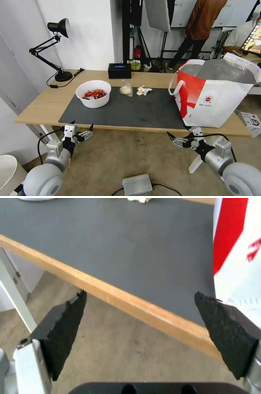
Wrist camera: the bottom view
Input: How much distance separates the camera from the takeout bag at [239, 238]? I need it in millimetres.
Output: It's about 148 mm away.
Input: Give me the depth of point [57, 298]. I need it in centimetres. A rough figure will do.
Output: About 117 cm from the camera.
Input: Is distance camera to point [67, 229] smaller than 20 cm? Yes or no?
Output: No.
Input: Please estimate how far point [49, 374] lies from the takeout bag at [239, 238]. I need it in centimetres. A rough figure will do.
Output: The distance is about 20 cm.
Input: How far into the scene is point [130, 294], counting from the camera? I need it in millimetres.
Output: Around 219 mm.
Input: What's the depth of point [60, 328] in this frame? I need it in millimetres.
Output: 82 mm from the camera.
